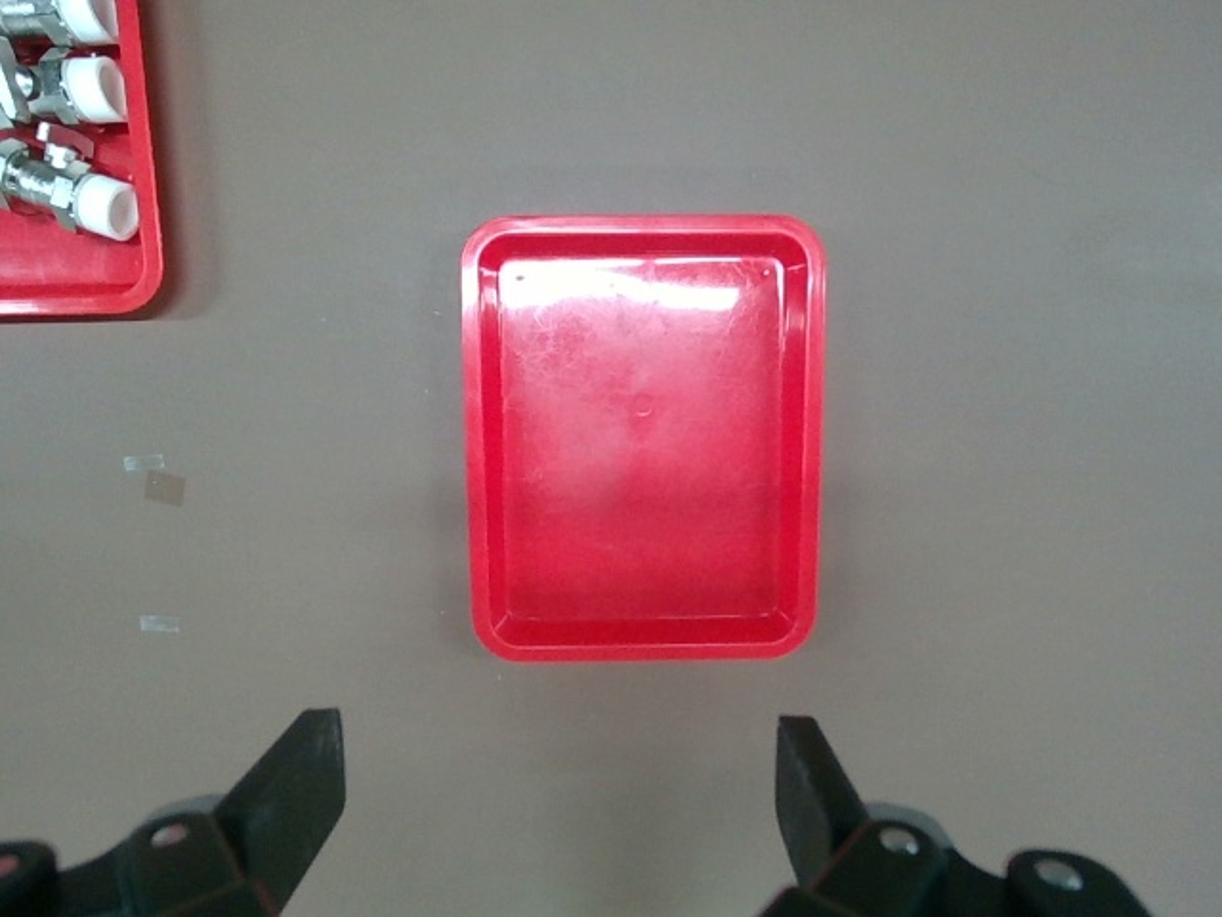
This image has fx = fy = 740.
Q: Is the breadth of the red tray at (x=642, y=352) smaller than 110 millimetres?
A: Nope.
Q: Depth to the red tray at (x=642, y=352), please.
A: 22.3 inches.
